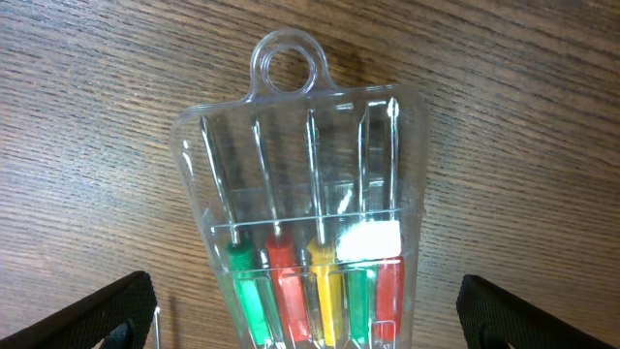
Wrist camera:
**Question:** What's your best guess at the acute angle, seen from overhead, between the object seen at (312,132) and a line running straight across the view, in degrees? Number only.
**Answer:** 84

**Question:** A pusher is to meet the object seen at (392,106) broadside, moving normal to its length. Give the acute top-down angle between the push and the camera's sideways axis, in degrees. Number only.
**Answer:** 9

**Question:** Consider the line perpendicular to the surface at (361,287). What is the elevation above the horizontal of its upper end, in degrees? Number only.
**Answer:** 80

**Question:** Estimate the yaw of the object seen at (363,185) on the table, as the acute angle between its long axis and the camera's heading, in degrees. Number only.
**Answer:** 5

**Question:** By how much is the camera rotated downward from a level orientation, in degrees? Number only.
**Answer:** 61

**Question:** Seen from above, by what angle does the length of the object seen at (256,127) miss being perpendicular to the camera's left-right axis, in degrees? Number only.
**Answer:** 10

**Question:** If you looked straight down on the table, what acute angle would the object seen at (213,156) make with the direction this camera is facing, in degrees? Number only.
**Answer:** 11

